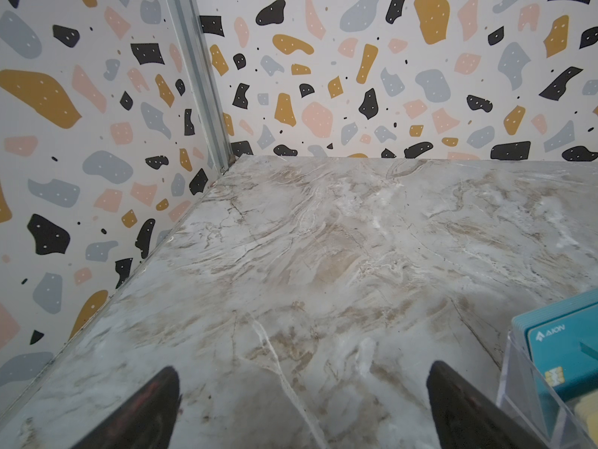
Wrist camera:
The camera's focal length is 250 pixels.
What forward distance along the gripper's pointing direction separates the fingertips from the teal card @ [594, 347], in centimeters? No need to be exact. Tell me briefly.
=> About 3 cm.
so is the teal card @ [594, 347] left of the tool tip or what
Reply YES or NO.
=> NO
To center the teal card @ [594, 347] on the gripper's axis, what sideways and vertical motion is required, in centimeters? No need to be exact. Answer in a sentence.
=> Move the gripper 16 cm to the right and 2 cm down.
